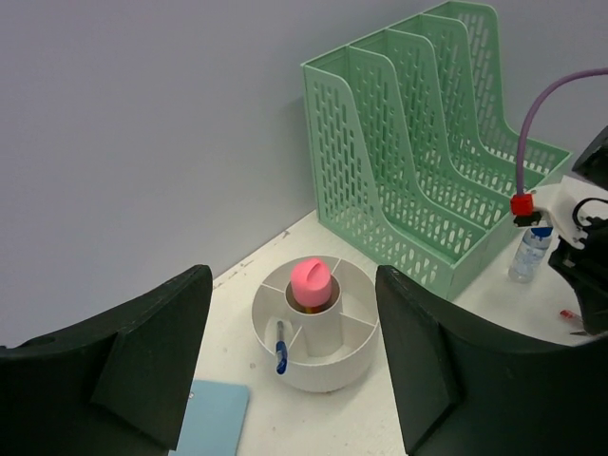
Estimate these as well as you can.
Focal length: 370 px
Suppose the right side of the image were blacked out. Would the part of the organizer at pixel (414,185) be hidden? yes
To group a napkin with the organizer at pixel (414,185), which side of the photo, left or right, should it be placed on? right
